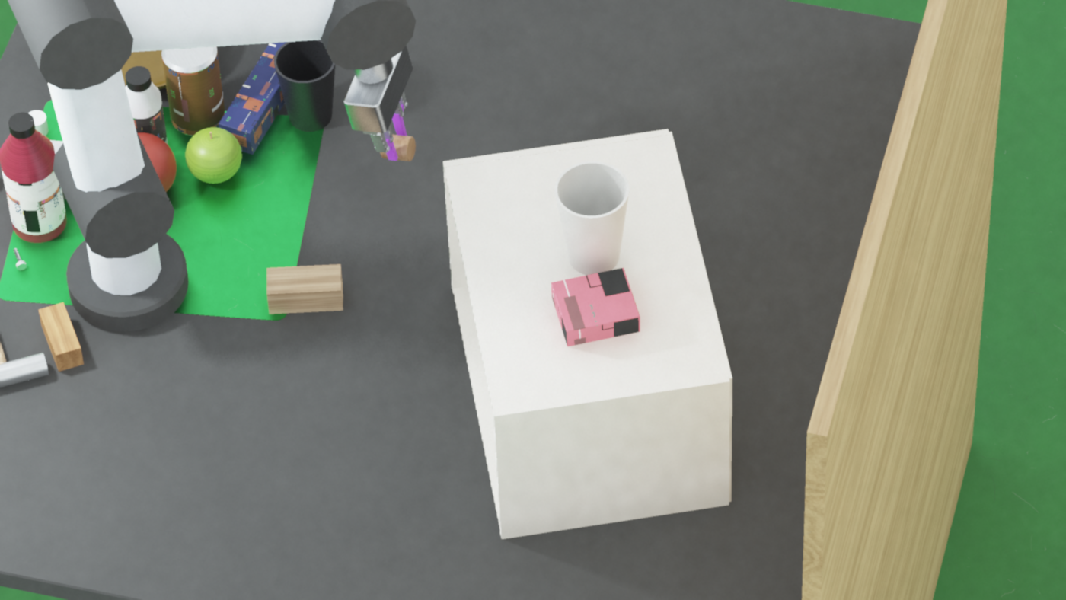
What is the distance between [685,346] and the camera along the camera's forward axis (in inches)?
187.22

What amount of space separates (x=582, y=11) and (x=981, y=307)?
2.435 feet

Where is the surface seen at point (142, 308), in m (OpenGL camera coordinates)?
(-0.454, -0.010, -5.056)

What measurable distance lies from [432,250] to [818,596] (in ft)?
2.836

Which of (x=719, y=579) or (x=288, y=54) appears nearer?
(x=719, y=579)

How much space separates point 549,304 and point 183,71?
638mm

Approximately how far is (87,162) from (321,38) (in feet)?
0.974

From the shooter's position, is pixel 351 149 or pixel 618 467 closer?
pixel 618 467

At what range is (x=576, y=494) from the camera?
4.835 metres

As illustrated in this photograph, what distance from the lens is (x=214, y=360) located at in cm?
505.0

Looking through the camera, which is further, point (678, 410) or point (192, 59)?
point (192, 59)

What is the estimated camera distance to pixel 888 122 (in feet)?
17.226

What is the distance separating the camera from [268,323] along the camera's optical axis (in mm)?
5082

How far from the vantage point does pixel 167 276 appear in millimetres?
5086

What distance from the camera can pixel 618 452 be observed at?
4788 millimetres

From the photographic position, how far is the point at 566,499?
483.8cm

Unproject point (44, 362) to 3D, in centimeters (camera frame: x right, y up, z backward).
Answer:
(-56.3, -7.2, -502.4)

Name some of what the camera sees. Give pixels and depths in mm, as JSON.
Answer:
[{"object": "box", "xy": [595, 307], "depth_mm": 4758}, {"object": "block", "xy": [304, 288], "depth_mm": 5065}]
